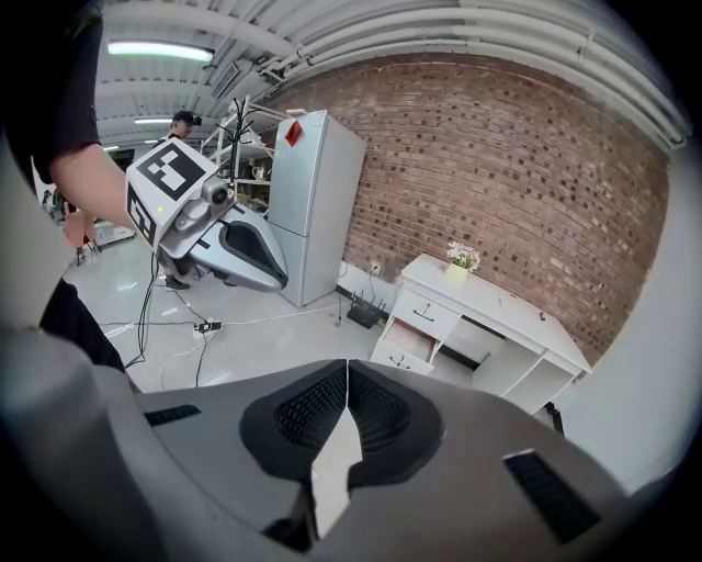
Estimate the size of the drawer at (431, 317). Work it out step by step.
True size ~ 33.6 cm
Endpoints: (396, 301), (454, 329)
Size in pixels = sqrt((454 - 396)**2 + (329 - 301)**2) = 64 px
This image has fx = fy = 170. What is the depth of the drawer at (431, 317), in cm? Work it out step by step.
Distance from the camera = focal length * true size / size in pixels = 170 * 33.6 / 64 = 89.2 cm
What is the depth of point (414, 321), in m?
0.858
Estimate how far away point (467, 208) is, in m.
0.998
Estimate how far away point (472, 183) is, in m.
0.927
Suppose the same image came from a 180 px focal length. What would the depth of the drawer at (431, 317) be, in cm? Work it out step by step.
Distance from the camera = focal length * true size / size in pixels = 180 * 33.6 / 64 = 94.5 cm
